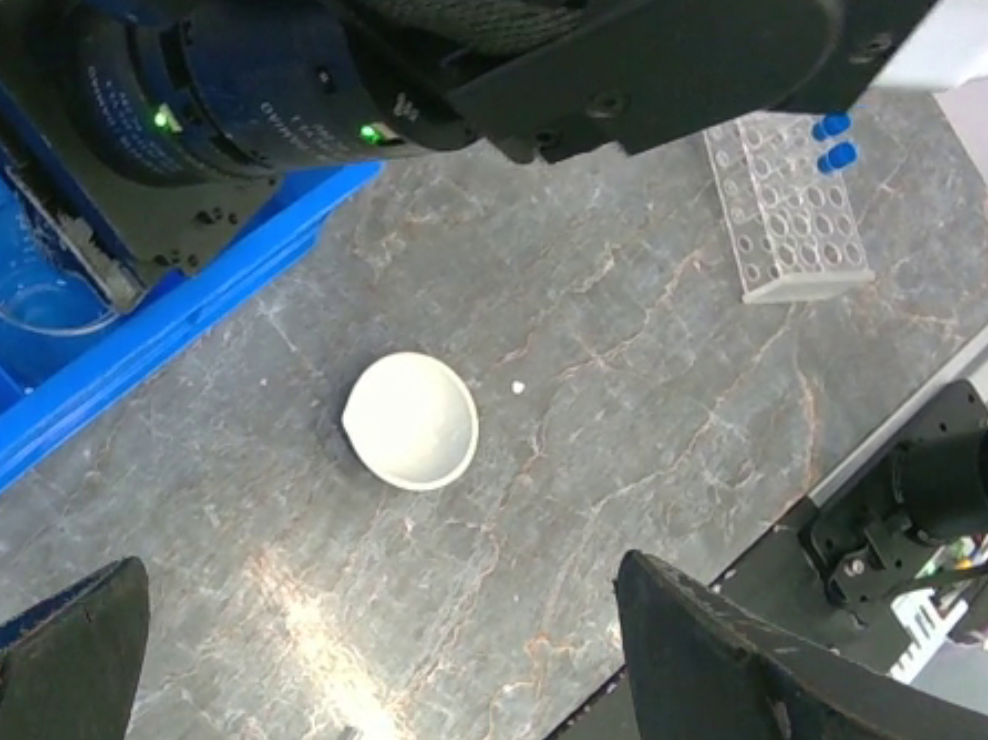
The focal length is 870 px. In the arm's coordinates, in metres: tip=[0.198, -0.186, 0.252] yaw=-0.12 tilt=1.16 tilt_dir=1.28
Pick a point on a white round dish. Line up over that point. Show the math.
White round dish: pixel (410, 422)
Spot straight below the gripper: (181, 644)
Offset right in the image ≈ 0.099 m
Offset up in the image ≈ 0.104 m
Image right, in the arm's axes = (cos(yaw), sin(yaw)) = (cos(-0.12), sin(-0.12)) = (0.993, -0.120)
Image up, in the arm's axes = (-sin(yaw), cos(yaw)) = (0.120, 0.993)
Move = offset right × image right + offset up × image up = 0.099 × (0.993, -0.120) + 0.104 × (0.120, 0.993) = (0.111, 0.091) m
Target = tip + move = (0.198, -0.186) + (0.111, 0.091) = (0.309, -0.095) m
Distance to move = √(0.111² + 0.091²) = 0.144 m
Lined up to begin with (within 0.02 m)? 0.144 ≥ 0.02, so no
